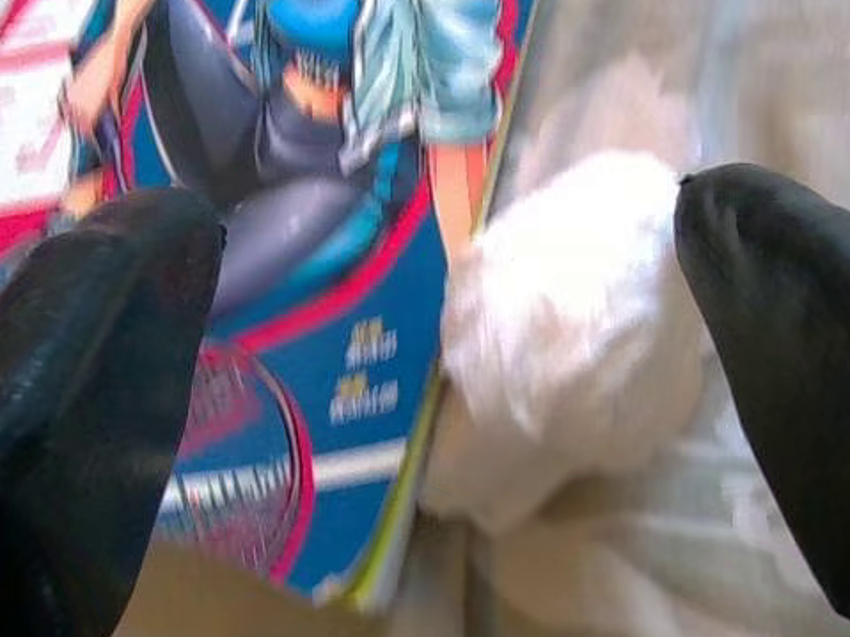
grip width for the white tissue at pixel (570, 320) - 4.4 cm
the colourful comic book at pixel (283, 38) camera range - 17.0 cm
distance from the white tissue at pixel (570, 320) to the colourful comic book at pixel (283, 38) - 10.8 cm
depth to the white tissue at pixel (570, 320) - 10.7 cm
